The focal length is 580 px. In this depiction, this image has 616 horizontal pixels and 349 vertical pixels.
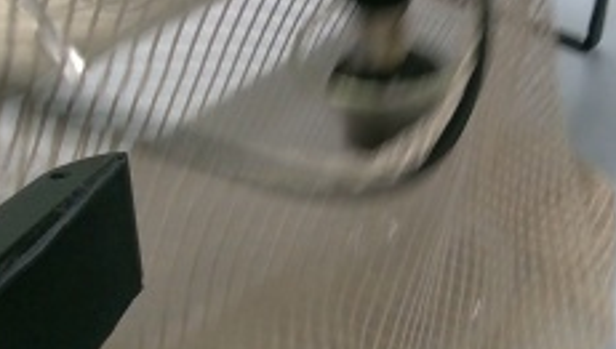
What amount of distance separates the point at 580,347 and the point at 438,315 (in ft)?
0.194

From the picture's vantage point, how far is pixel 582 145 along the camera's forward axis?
1.018 feet

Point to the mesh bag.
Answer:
(329,257)

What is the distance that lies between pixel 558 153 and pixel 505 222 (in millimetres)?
43

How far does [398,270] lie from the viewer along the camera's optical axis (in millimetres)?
269

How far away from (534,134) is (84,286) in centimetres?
23.3

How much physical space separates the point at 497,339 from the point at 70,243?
0.679 ft

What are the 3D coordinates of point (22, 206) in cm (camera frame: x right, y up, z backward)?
(-3.6, -0.4, -7.7)

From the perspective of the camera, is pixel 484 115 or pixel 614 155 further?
pixel 614 155

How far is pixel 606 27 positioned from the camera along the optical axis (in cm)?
37.8

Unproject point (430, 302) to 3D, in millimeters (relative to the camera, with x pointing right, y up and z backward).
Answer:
(55, -57, -258)

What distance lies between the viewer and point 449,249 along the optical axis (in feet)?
0.890

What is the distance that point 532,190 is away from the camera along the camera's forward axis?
27.2 cm

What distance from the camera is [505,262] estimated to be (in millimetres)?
262

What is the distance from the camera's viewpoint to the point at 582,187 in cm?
26.8

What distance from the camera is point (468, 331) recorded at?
24.6 centimetres
